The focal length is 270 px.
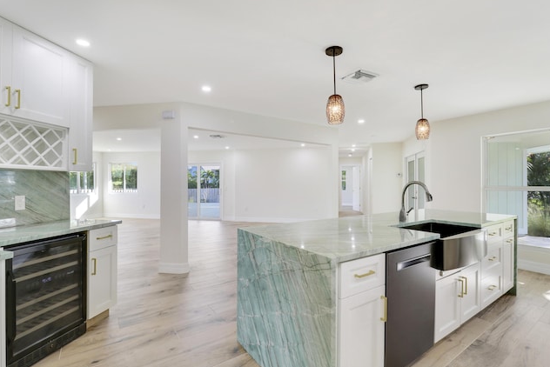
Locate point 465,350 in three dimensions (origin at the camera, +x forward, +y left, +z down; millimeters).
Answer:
(2043, -1454, 1281)

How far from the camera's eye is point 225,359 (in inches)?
75.9

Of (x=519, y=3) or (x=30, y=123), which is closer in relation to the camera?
(x=519, y=3)

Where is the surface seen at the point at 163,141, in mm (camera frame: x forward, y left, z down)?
(3836, 1604, -606)

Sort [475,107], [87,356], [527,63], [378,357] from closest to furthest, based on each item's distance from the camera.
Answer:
[378,357] → [87,356] → [527,63] → [475,107]

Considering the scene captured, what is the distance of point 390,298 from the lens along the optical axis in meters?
1.55

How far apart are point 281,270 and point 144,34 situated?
2116mm

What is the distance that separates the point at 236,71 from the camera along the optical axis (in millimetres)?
2866

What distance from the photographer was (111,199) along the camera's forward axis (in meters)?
9.76

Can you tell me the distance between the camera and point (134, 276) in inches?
145

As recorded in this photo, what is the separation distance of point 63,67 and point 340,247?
278 centimetres

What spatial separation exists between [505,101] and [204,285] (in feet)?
16.2

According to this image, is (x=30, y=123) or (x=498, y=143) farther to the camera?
(x=498, y=143)

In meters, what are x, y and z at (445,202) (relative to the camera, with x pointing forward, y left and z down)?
(5.10, -3.25, 0.36)

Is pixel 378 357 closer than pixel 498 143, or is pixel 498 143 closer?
pixel 378 357

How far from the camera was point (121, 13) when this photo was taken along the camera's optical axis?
1899 millimetres

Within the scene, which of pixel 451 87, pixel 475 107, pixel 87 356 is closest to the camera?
pixel 87 356

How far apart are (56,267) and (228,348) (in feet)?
4.67

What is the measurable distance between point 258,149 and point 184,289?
616 centimetres

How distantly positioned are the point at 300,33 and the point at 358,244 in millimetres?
1680

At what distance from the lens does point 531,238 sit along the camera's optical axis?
4.10 m

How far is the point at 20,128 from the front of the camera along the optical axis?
7.30ft

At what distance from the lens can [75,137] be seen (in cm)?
245
